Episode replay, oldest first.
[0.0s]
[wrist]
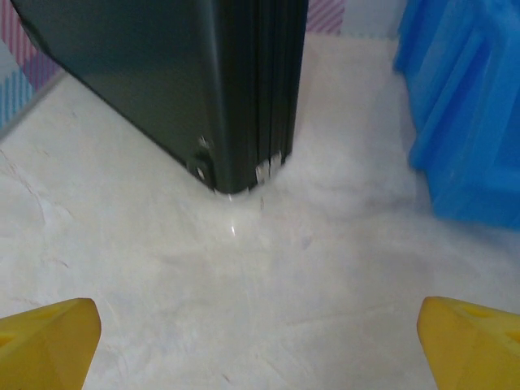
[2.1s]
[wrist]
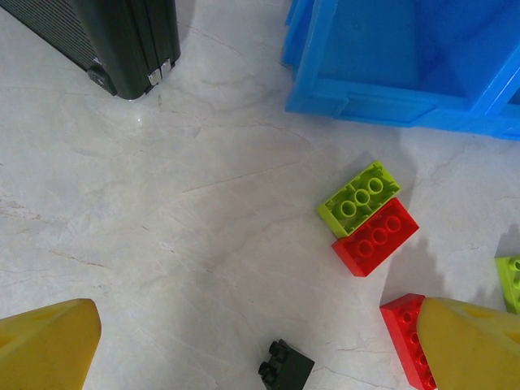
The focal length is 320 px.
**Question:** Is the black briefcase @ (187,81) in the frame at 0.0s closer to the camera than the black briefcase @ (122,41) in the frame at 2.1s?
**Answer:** Yes

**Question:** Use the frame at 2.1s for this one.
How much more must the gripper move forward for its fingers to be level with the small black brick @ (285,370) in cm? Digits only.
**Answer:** 7.0

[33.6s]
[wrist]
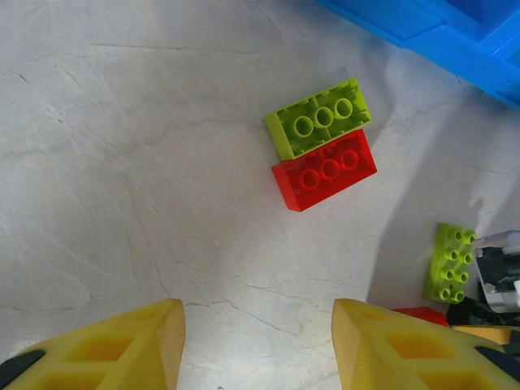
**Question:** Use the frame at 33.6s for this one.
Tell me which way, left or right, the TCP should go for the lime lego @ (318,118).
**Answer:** right

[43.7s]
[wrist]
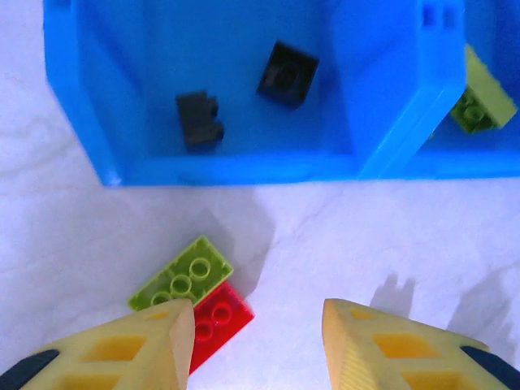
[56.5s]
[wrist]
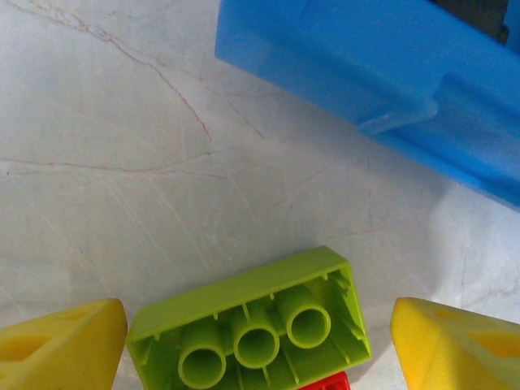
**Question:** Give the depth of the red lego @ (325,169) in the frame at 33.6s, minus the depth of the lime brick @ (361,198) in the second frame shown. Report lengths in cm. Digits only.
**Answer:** -5.3

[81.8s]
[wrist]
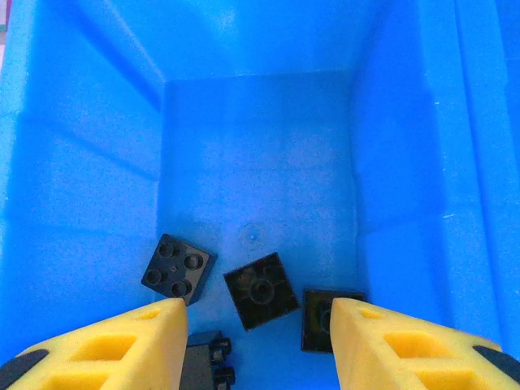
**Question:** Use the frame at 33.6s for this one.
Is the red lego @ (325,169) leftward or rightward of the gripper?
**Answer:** right

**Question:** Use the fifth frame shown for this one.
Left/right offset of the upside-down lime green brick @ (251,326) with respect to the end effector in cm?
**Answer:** left by 0.2

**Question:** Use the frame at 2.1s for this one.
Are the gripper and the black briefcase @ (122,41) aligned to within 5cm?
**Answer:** No

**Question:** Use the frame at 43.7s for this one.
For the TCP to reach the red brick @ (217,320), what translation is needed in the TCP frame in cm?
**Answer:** left by 2.5, then down by 9.3, then forward by 8.5

